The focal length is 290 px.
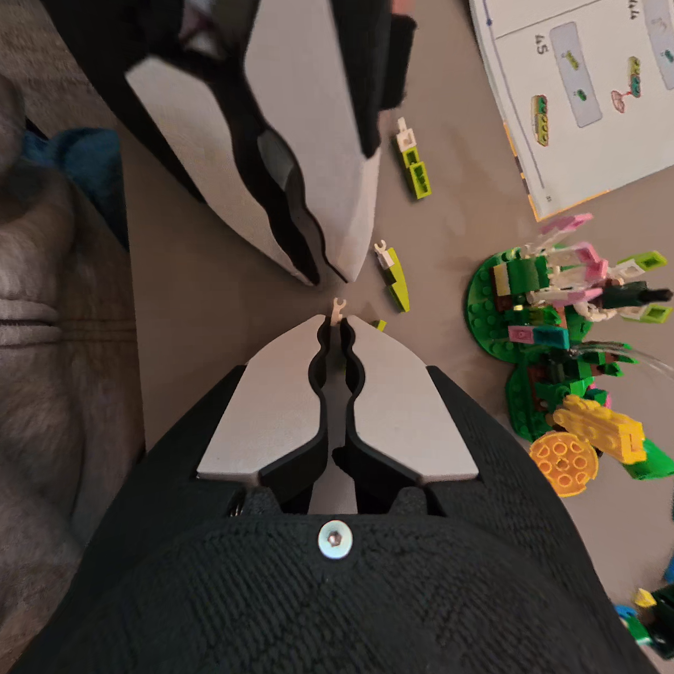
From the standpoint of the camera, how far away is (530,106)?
162mm

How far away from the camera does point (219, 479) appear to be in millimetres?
63

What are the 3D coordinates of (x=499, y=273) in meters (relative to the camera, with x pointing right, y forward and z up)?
(0.085, 0.152, 0.033)

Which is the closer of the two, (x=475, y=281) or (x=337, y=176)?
(x=337, y=176)

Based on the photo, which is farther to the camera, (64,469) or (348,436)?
(64,469)

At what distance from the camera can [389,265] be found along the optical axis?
0.479 ft

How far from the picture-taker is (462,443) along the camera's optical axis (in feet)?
0.23

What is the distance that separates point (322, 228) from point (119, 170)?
8.82 inches

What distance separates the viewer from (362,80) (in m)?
0.07

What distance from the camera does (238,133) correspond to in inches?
3.76

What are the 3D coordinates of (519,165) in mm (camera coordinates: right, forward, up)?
(102, 163, 96)

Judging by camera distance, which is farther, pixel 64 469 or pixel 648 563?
pixel 648 563

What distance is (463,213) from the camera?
0.524 ft

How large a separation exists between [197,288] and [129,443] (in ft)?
0.45

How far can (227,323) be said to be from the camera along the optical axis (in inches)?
5.72

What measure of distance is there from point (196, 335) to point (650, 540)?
0.30m

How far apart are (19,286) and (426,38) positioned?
220 millimetres

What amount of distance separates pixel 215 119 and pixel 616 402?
0.823 ft

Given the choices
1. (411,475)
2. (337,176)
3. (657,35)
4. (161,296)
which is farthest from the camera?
(657,35)

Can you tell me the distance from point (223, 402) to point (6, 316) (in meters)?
0.09

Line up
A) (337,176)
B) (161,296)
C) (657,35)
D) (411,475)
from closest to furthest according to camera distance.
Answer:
(411,475)
(337,176)
(161,296)
(657,35)

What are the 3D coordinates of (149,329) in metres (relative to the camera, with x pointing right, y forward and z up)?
(-0.090, 0.140, 0.004)

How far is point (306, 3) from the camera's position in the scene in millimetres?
67
